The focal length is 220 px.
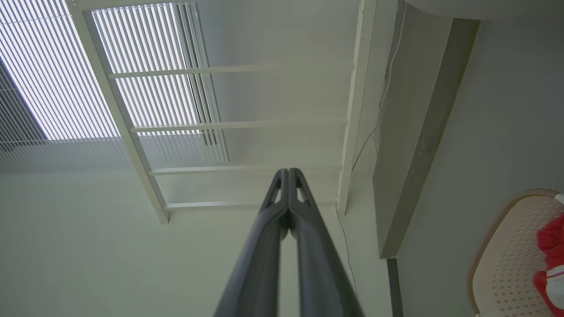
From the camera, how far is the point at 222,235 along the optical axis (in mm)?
1019

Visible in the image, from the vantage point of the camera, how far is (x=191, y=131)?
963 mm

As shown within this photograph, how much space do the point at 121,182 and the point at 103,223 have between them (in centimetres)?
21.5

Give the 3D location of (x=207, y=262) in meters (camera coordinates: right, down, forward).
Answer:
(-0.345, 0.486, 0.986)

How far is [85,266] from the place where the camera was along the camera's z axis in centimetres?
99.0

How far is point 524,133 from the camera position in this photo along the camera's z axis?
423mm

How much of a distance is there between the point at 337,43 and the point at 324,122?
0.363m

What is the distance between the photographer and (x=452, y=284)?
2.092 ft

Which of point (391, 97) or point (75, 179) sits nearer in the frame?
point (391, 97)

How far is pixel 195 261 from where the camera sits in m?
0.987

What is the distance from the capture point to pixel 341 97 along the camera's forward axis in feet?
3.306

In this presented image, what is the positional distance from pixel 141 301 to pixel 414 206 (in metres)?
1.242

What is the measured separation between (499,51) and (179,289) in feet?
4.477

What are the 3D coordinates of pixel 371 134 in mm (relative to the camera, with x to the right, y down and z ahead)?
(440, -112, 1061)

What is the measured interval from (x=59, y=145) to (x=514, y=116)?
6.054 feet

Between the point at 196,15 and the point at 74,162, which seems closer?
the point at 196,15

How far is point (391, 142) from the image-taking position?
33.88 inches

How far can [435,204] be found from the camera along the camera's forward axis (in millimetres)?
716

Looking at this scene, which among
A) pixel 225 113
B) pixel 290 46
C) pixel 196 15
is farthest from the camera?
pixel 225 113

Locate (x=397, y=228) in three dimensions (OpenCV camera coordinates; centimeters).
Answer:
(47.7, 29.5, 88.6)

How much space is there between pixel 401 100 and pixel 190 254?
1.106 metres

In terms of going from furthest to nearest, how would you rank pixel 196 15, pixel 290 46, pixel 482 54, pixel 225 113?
1. pixel 225 113
2. pixel 290 46
3. pixel 196 15
4. pixel 482 54

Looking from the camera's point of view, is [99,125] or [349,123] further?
[99,125]
